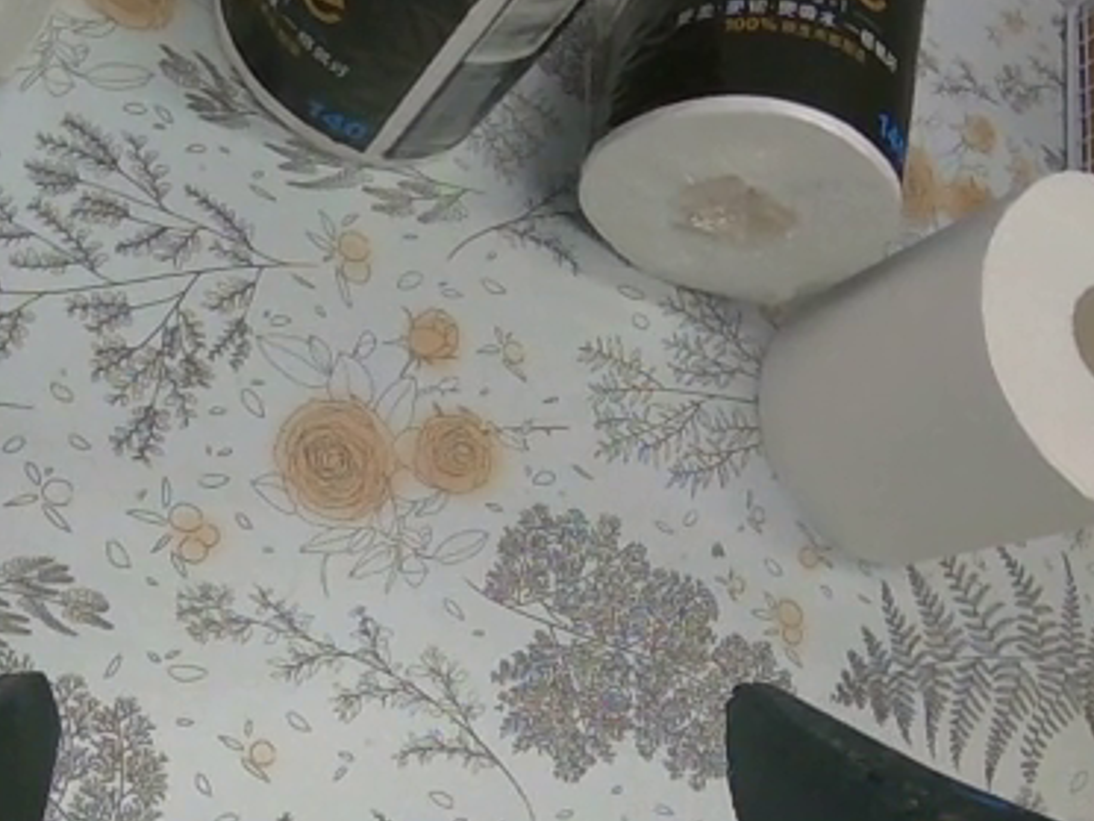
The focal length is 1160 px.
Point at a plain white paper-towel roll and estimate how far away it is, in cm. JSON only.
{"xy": [1013, 381], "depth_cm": 33.6}
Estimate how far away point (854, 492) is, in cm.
40.3
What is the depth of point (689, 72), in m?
0.339
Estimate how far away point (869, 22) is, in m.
0.339
